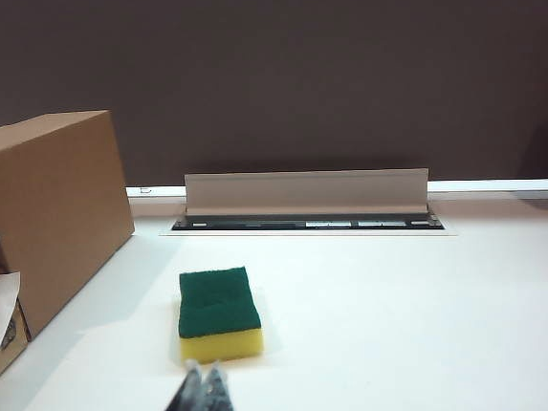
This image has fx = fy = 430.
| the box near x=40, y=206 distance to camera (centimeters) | 42.0 |
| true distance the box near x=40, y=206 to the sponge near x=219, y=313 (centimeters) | 20.2 |
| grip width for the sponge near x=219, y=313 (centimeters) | 6.8 |
